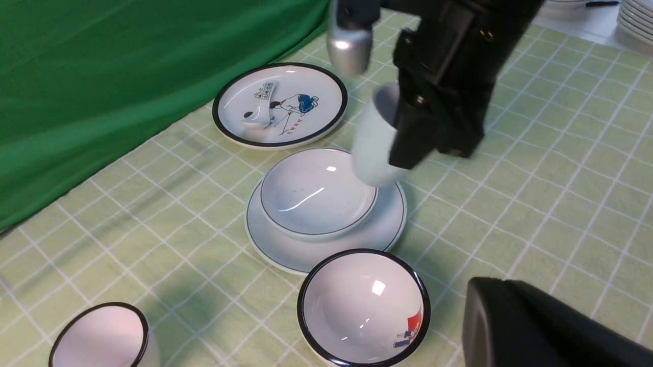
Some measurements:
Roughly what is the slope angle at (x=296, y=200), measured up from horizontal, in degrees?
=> 9°
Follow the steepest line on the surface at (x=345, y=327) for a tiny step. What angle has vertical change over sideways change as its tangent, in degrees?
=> 24°
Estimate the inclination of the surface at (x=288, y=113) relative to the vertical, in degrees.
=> 89°
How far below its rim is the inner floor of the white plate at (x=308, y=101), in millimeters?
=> 17 mm
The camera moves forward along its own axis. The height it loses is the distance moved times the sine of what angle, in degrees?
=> 47°
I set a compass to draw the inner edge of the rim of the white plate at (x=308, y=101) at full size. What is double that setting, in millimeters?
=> 175 mm
